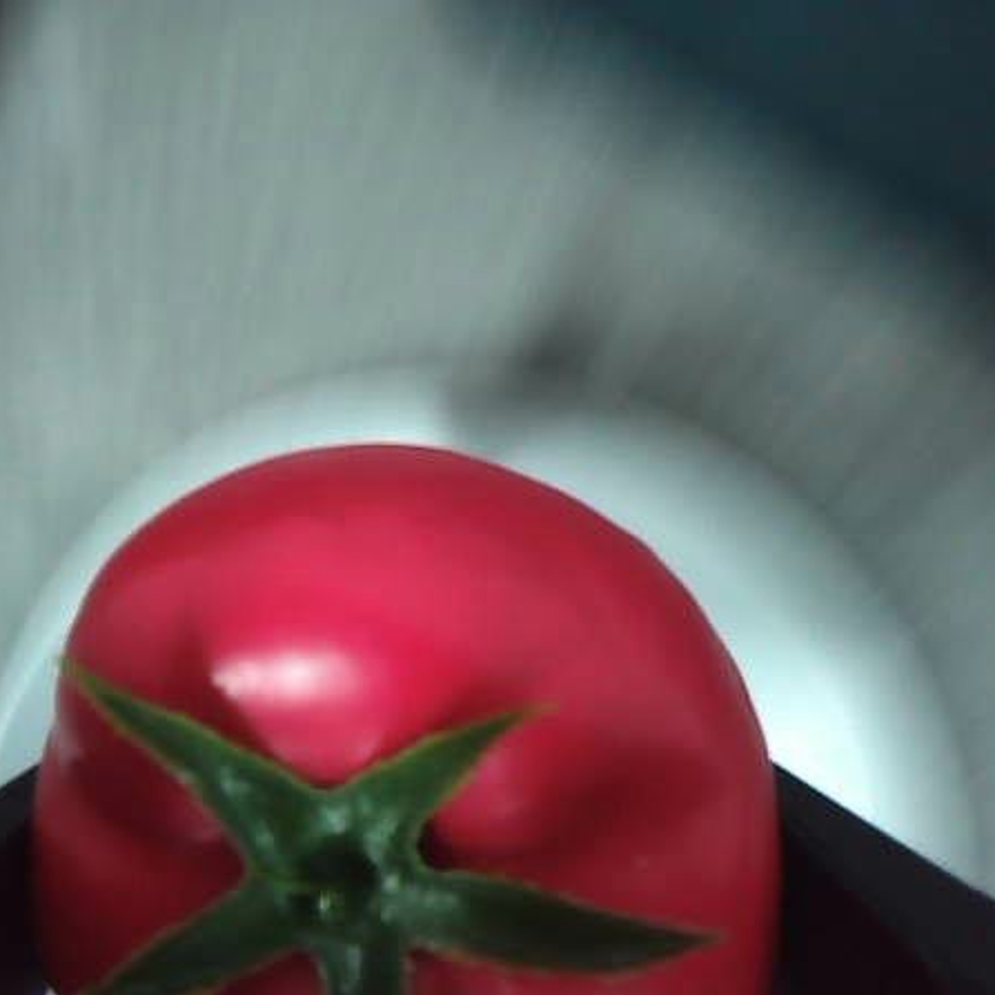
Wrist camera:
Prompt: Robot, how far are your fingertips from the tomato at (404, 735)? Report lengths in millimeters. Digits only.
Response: 51

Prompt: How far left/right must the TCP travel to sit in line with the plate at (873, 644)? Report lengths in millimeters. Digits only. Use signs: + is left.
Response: -87

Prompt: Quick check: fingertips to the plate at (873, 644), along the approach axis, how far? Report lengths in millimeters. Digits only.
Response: 61

